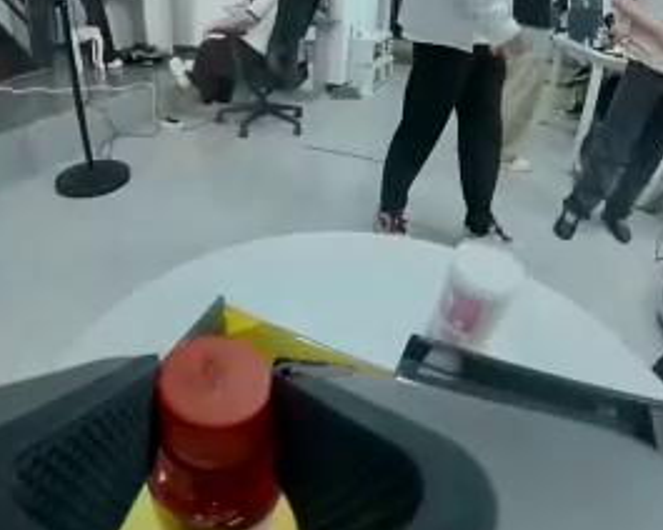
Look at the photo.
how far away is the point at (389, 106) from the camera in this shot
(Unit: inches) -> 126.8 in
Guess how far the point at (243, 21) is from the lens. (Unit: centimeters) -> 195.8 cm
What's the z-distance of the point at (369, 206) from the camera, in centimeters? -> 189.6 cm
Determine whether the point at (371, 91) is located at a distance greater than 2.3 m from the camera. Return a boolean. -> True
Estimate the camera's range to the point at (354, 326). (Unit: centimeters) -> 35.2 cm
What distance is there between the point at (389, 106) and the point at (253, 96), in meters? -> 1.224 m
